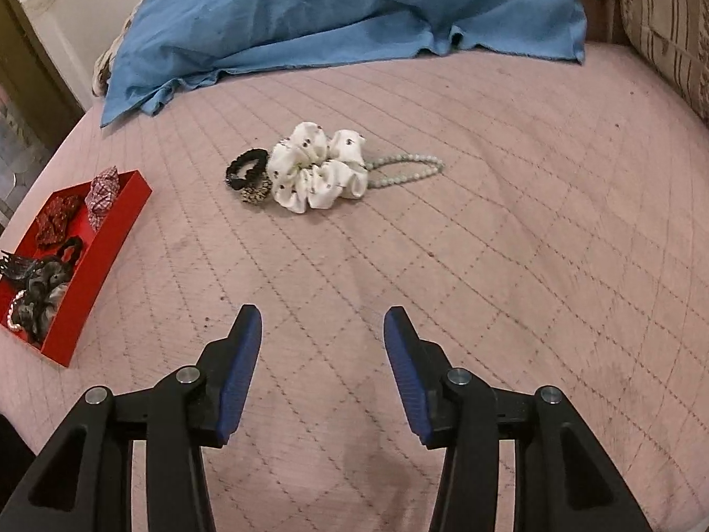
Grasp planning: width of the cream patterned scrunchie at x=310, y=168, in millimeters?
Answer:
approximately 78 millimeters
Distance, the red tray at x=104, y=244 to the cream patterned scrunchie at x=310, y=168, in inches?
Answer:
approximately 9.0 inches
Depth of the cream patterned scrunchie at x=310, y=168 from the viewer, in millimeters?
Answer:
approximately 259 millimeters
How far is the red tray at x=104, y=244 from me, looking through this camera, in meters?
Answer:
approximately 0.280 meters
